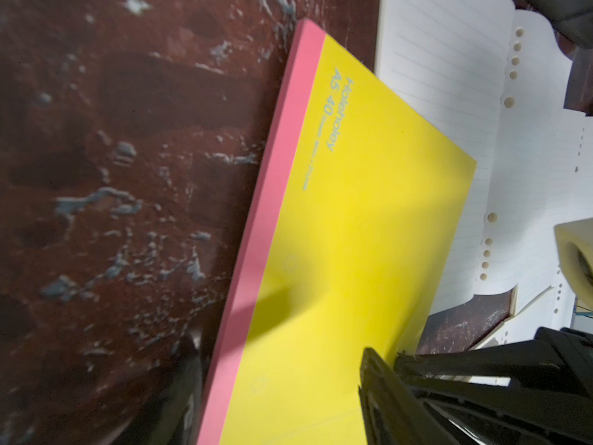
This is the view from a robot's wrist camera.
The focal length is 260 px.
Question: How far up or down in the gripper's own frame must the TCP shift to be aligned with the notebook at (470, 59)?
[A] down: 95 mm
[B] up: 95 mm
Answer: [B]

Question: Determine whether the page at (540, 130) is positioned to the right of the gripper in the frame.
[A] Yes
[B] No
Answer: [A]

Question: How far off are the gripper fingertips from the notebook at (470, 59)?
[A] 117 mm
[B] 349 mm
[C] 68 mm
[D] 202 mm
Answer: [D]

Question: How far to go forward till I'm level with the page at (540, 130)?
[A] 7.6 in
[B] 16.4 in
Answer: [A]

